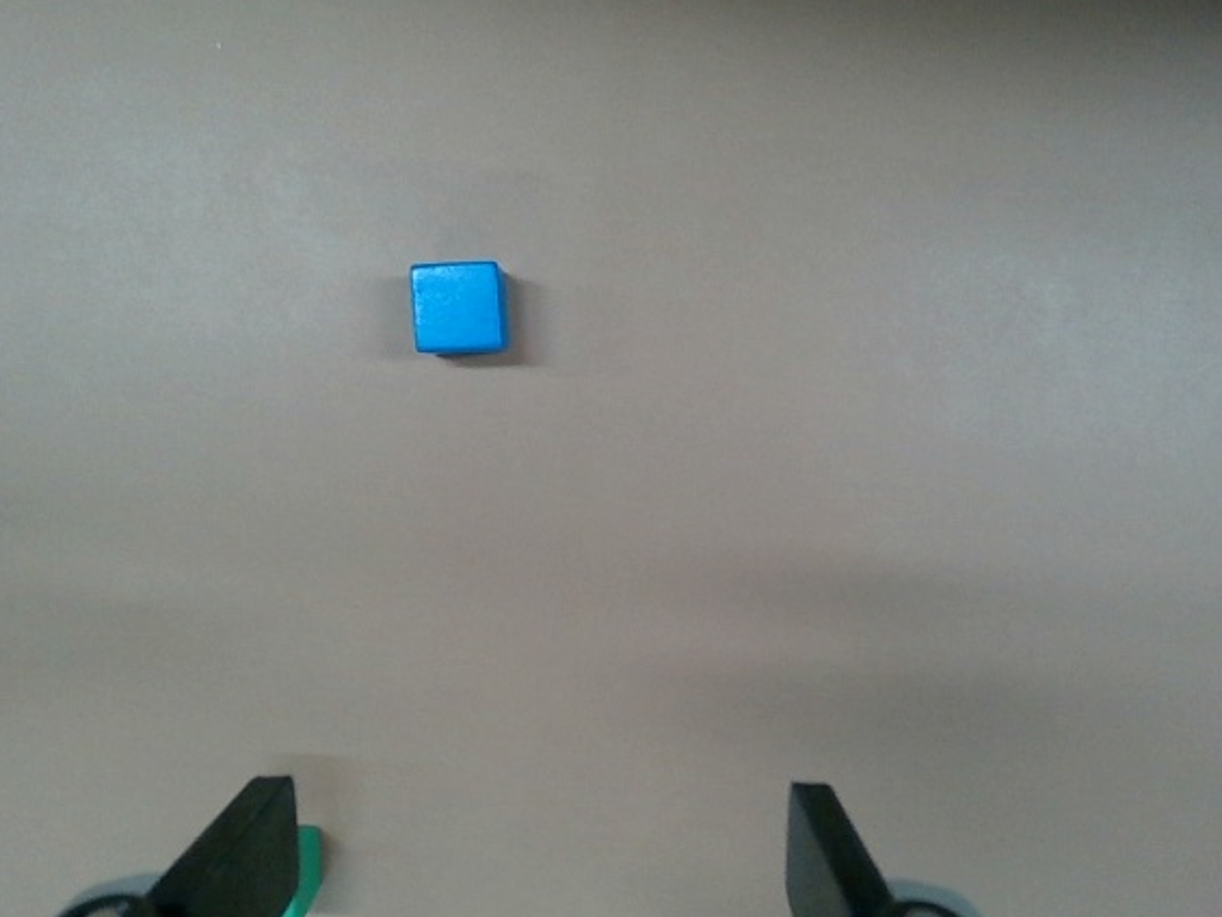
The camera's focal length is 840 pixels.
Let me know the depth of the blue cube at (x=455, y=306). Close to 47.9 cm.
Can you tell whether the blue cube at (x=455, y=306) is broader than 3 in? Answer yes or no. No
